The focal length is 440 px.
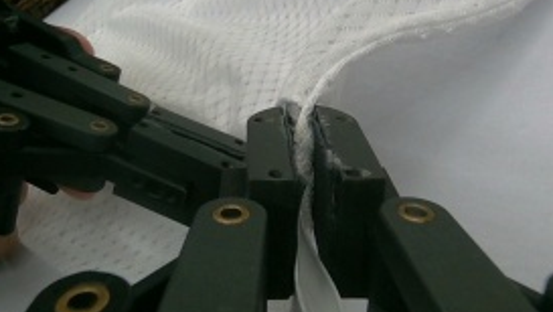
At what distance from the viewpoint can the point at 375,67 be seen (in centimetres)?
19.4

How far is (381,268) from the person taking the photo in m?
0.08

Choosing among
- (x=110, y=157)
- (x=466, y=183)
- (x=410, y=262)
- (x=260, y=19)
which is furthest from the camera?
(x=260, y=19)

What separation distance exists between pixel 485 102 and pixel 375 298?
0.12 meters

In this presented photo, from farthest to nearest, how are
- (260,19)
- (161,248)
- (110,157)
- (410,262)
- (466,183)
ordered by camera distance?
(260,19) → (161,248) → (466,183) → (110,157) → (410,262)

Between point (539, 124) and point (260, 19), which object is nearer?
point (539, 124)

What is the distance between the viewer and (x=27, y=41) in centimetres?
15.4

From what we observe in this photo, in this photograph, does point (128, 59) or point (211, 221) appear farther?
point (128, 59)

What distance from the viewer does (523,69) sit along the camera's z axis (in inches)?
6.64

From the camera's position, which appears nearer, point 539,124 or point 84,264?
point 539,124

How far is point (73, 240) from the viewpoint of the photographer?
7.33 inches

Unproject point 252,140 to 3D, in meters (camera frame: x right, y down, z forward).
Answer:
(-0.005, -0.003, 0.096)

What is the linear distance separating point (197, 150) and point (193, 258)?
6.9 centimetres

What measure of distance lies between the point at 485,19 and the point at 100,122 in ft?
0.48

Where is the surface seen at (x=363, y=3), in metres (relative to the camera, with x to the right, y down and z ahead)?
(0.035, -0.061, 0.172)

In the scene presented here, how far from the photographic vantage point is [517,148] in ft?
0.49

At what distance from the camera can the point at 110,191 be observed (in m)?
0.20

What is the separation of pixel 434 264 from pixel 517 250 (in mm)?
83

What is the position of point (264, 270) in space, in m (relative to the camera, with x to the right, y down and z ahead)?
(-0.002, 0.016, 0.063)

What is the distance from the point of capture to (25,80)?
0.467 ft

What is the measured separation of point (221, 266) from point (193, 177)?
6.8 centimetres

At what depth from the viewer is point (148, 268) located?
6.49 inches
